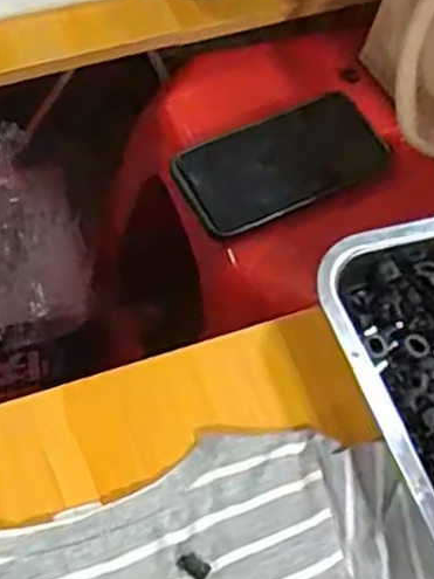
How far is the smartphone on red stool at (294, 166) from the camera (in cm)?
60.9
